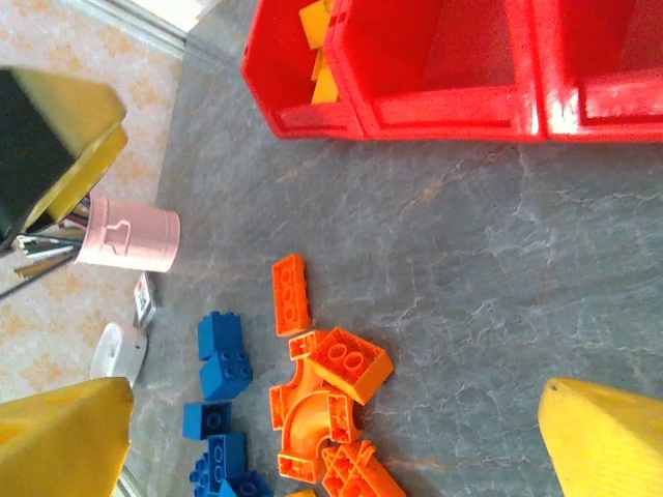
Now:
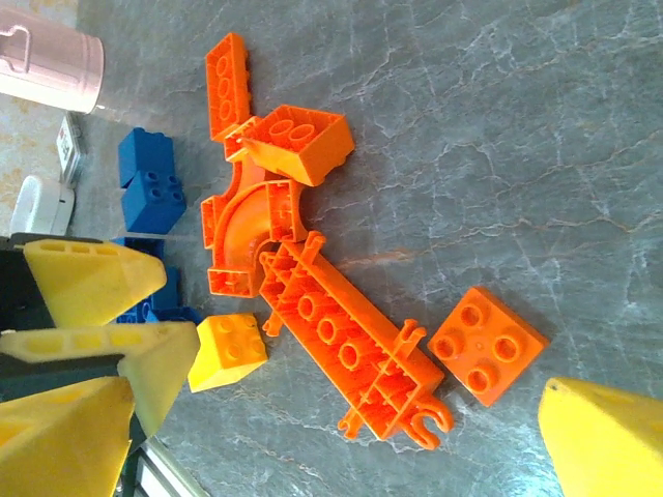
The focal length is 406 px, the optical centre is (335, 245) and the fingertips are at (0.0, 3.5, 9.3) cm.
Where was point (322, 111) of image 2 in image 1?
[368, 340]
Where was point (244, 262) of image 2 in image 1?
[308, 451]
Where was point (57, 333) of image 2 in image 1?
out of view
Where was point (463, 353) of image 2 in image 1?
out of view
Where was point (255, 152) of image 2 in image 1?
[316, 367]
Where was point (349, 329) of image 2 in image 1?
out of view
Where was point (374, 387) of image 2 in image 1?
out of view
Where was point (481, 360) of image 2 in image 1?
out of view
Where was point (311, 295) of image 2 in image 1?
[365, 495]
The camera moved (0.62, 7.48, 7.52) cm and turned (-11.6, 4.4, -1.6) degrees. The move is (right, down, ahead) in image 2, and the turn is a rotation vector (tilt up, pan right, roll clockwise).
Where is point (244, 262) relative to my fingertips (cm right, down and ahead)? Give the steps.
In image 1: (308, 451)
Lens distortion: small
With the camera's turn undone = (308, 451) rotated by (11.6, -4.4, 1.6) degrees = (275, 356)
Disparity in y = 356 - 262 = 94 px
Pixels from centre = 356 - 245 = 111 px
Depth = (focal length · move down - pixels from centre · move ahead) / disparity = (406 · 7.48 - 111 · 7.52) / 94 = (3036.88 - 834.72) / 94 = 2202.16 / 94 = 23.4 cm
Right of the camera = (x - centre x) · depth / focal length = (244 - 335) · 23.4 / 406 = -5.2 cm
Down from the camera = (y - centre y) · depth / focal length = (262 - 245) · 23.4 / 406 = 1.0 cm
Offset = (right, down, depth) - fingertips = (-5.2, 1.0, 23.4) - (0.0, 3.5, 9.3) = (-5.2, -2.5, 14.1) cm
Between the fingers? no
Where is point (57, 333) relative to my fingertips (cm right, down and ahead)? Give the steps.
In image 1: out of view, so can't triangulate
Depth by eye ≈ 13.4 cm
Right of the camera ≈ -9.3 cm
Down from the camera ≈ 3.0 cm
Offset = (right, down, depth) - fingertips = (-9.3, 3.0, 13.4) - (0.0, 3.5, 9.3) = (-9.3, -0.5, 4.1) cm
Between the fingers? no
